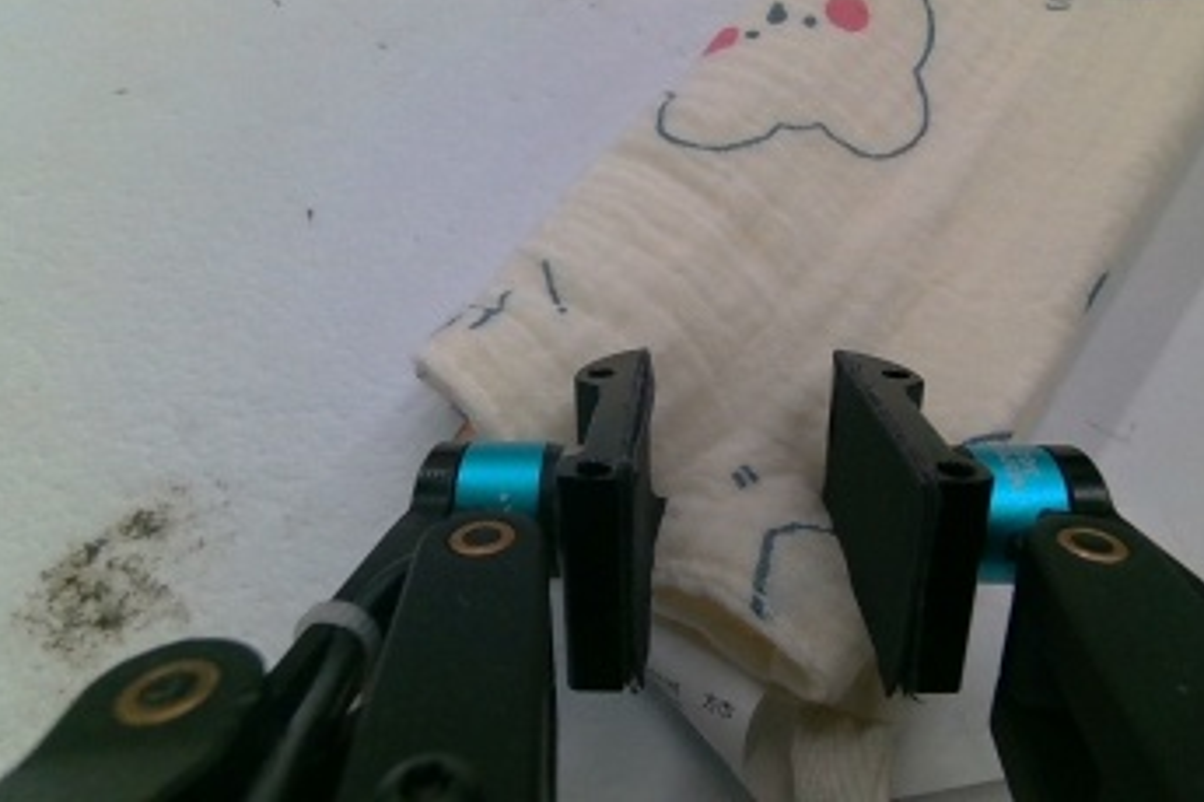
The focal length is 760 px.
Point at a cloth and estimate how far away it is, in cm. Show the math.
Position in the image: (883, 190)
Opposite edges: (599, 162), (1049, 382)
Size in the image = sqrt((1049 - 599)^2 + (382 - 162)^2) = 501 px
True size ≈ 7.7 cm
Depth = focal length * true size / size in the image = 760 * 7.7 / 501 = 11.7 cm
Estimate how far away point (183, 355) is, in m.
0.129
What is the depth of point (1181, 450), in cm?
12.0
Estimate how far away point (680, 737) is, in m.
0.092
